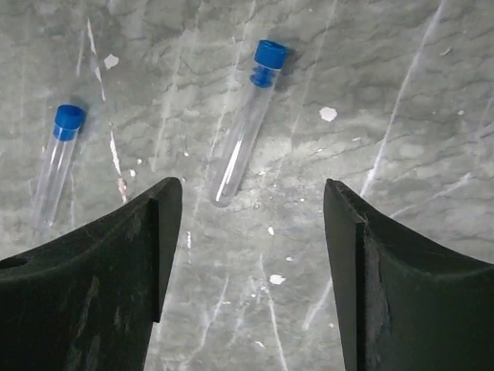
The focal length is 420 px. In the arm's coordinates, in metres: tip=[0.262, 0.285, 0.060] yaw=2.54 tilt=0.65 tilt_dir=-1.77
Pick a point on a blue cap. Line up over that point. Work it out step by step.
Blue cap: at (71, 117)
Spot straight below the gripper: (288, 150)
Error right in the image ≈ -0.112 m
Error up in the image ≈ 0.012 m
Image right, in the arm's axes = (cos(yaw), sin(yaw)) = (cos(2.54), sin(2.54)) = (-0.824, 0.566)
Image up, in the arm's axes = (-sin(yaw), cos(yaw)) = (-0.566, -0.824)
Move = error right * image right + error up * image up = -0.112 * (-0.824, 0.566) + 0.012 * (-0.566, -0.824) = (0.085, -0.073) m
Target = tip + move = (0.262, 0.285) + (0.085, -0.073) = (0.347, 0.212) m
Length of the move = sqrt(0.085^2 + (-0.073)^2) = 0.112 m
Lined up before moving (within 0.02 m)? 0.112 >= 0.02, so no
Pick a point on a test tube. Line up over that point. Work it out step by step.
Test tube: at (270, 53)
Spot straight below the gripper: (288, 150)
Error right in the image ≈ -0.005 m
Error up in the image ≈ 0.046 m
Image right, in the arm's axes = (cos(yaw), sin(yaw)) = (cos(2.54), sin(2.54)) = (-0.824, 0.566)
Image up, in the arm's axes = (-sin(yaw), cos(yaw)) = (-0.566, -0.824)
Move = error right * image right + error up * image up = -0.005 * (-0.824, 0.566) + 0.046 * (-0.566, -0.824) = (-0.022, -0.041) m
Target = tip + move = (0.262, 0.285) + (-0.022, -0.041) = (0.240, 0.244) m
Length of the move = sqrt((-0.022)^2 + (-0.041)^2) = 0.047 m
Lined up before moving (within 0.02 m)? 0.047 >= 0.02, so no
